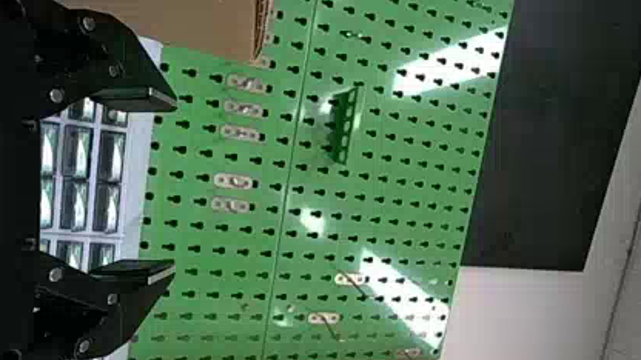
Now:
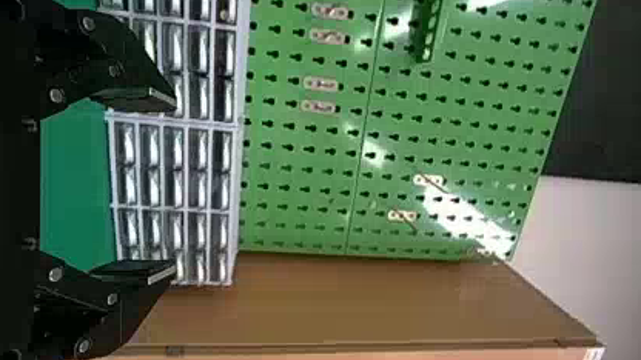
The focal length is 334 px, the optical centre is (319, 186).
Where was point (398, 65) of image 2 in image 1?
[315, 163]
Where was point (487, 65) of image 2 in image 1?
[403, 165]
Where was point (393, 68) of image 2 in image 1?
[310, 166]
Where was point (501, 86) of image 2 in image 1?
[417, 185]
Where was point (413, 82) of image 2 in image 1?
[332, 180]
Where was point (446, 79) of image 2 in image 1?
[364, 178]
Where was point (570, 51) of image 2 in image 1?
[474, 155]
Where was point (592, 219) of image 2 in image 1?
[511, 293]
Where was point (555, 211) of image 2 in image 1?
[478, 287]
